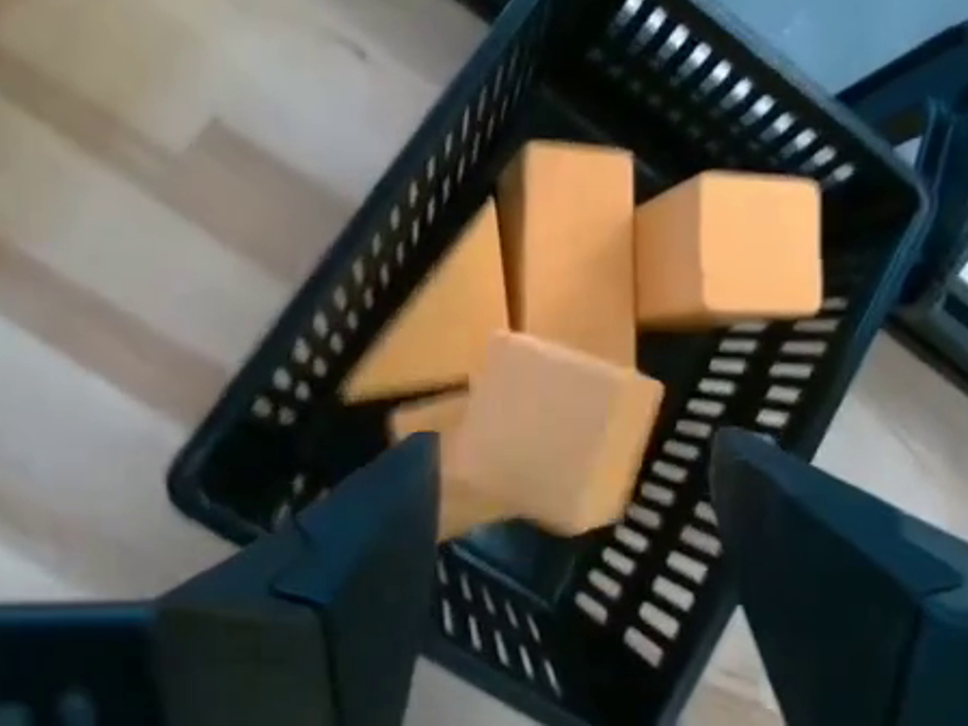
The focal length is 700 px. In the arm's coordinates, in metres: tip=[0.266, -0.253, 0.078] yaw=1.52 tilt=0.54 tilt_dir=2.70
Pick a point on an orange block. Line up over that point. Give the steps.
Orange block: pixel (547, 435)
Spot straight below the gripper: (542, 454)
Error right in the picture ~ 0.002 m
Error up in the picture ~ 0.004 m
Picture right, in the arm's axes = (cos(yaw), sin(yaw)) = (cos(1.52), sin(1.52)) = (0.051, 0.999)
Picture up, in the arm's axes = (-sin(yaw), cos(yaw)) = (-0.999, 0.051)
Move = error right * picture right + error up * picture up = 0.002 * (0.051, 0.999) + 0.004 * (-0.999, 0.051) = (-0.004, 0.002) m
Target = tip + move = (0.266, -0.253) + (-0.004, 0.002) = (0.262, -0.251) m
Distance to move = sqrt((-0.004)**2 + 0.002**2) = 0.004 m
Lined up to begin with (within 0.02 m)? 0.004 < 0.02, so yes
